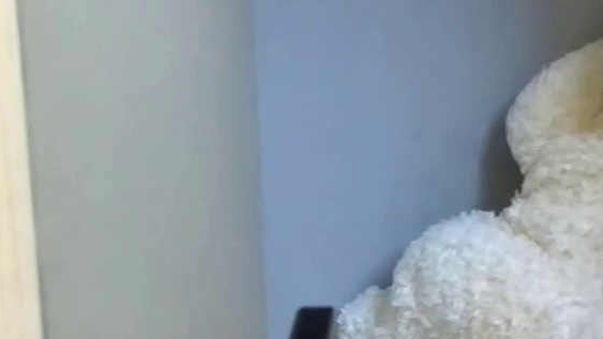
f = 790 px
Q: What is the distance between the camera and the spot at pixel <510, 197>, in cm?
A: around 30.9 cm
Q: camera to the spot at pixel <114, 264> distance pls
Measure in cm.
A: around 18.6 cm
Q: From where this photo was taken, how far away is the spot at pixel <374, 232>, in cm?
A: around 31.8 cm
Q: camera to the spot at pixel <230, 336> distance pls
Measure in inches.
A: around 10.8 in
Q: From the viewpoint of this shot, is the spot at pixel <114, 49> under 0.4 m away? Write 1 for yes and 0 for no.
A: 1
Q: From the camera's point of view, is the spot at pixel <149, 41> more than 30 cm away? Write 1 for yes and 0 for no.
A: 0
